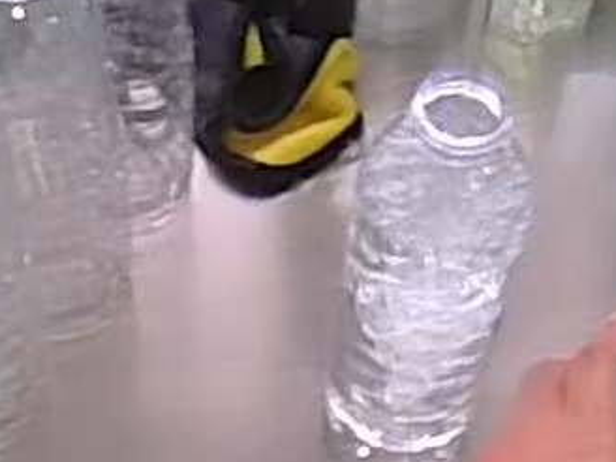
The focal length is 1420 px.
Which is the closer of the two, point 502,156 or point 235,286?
point 502,156

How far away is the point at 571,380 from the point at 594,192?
38.5 cm

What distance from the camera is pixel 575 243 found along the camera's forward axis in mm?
834

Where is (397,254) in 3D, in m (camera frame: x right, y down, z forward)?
(0.030, 0.008, 0.475)

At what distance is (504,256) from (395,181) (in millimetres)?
50

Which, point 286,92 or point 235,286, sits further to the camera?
point 235,286

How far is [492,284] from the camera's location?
493mm

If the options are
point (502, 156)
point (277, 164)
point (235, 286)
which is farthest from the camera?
point (235, 286)

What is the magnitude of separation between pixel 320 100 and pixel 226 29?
0.058 m

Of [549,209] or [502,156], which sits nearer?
[502,156]

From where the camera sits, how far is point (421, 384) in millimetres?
530

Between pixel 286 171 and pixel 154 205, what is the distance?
0.222ft

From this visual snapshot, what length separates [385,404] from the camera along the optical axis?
1.748 feet

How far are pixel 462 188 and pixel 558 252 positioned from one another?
0.379m

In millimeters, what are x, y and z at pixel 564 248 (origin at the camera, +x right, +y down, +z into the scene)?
(150, 10, 833)

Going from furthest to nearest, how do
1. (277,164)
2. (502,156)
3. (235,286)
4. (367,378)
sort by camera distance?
(235,286) > (277,164) > (367,378) > (502,156)

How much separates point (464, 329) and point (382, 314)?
1.23 inches

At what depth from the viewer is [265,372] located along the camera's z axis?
81.5 centimetres

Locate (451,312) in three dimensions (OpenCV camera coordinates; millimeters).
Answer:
(50, 29, 499)

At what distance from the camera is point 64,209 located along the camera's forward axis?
22.45 inches

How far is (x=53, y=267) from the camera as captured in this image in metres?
0.578

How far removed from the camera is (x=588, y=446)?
41.9 cm

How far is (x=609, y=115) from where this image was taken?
795mm
